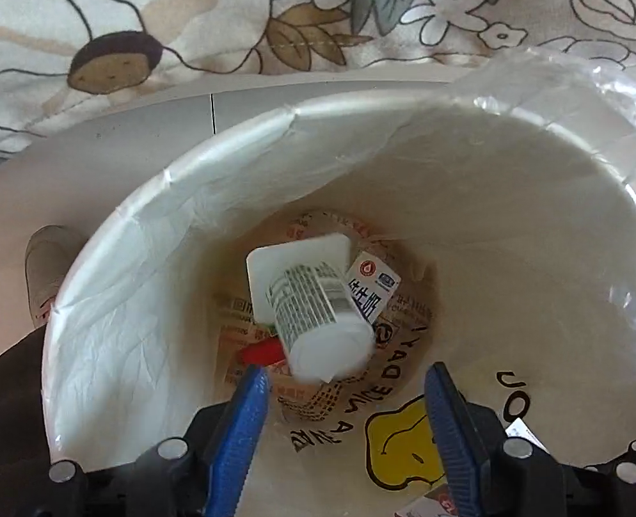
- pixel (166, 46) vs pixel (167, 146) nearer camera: pixel (166, 46)
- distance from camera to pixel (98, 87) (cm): 8.5
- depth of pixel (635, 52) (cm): 8.2
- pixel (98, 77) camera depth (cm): 8.1
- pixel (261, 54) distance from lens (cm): 10.1
